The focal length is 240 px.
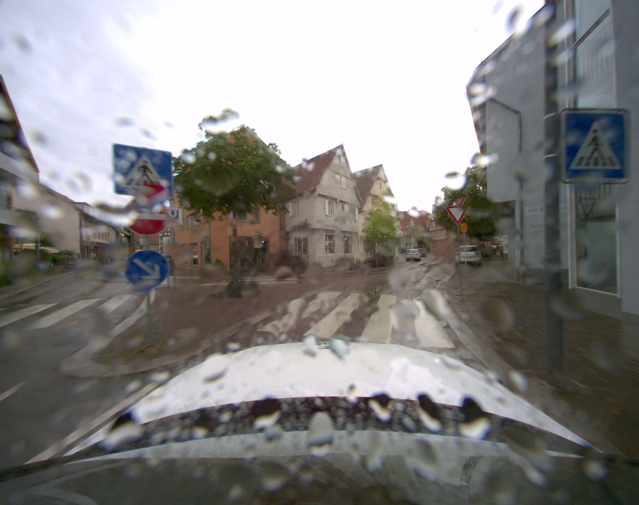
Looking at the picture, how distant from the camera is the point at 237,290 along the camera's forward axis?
8624 millimetres

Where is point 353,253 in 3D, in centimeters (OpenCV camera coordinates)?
(312, 30, 2532)

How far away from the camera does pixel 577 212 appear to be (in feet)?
19.6

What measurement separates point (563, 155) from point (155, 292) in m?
11.8

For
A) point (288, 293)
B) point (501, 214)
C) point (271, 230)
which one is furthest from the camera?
point (271, 230)

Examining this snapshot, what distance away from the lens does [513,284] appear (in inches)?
368

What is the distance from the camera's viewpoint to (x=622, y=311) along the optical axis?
3753 mm

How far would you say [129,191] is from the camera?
11.9 ft

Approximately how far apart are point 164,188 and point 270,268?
732 inches

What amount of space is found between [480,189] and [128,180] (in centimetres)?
980

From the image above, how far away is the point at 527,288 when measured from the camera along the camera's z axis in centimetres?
831

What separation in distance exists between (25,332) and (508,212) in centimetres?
1806

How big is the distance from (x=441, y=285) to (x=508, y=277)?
3.84 meters

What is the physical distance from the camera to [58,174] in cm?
325

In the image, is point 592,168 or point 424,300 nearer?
point 592,168

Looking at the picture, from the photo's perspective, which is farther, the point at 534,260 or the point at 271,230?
the point at 271,230

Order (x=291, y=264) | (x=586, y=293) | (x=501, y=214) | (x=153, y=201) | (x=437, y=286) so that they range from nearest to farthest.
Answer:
(x=153, y=201) < (x=586, y=293) < (x=437, y=286) < (x=501, y=214) < (x=291, y=264)

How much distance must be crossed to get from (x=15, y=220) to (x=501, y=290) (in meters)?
28.9

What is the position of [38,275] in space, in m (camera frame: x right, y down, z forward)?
(-18.52, 1.57, 15.52)

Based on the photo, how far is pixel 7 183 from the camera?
60.5ft

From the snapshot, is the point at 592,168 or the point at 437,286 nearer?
the point at 592,168

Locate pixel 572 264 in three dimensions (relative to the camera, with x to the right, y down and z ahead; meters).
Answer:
(6.28, 0.34, 6.04)

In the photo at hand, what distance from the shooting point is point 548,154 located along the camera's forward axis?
9.19ft
